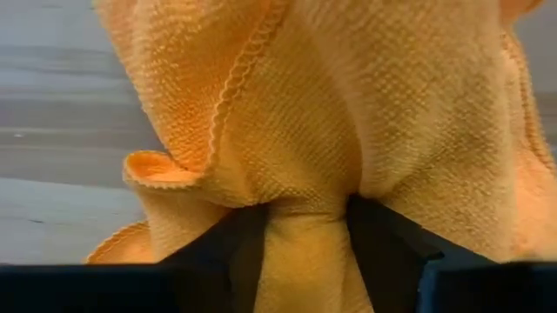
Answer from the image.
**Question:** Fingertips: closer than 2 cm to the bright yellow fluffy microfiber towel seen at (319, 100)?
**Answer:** No.

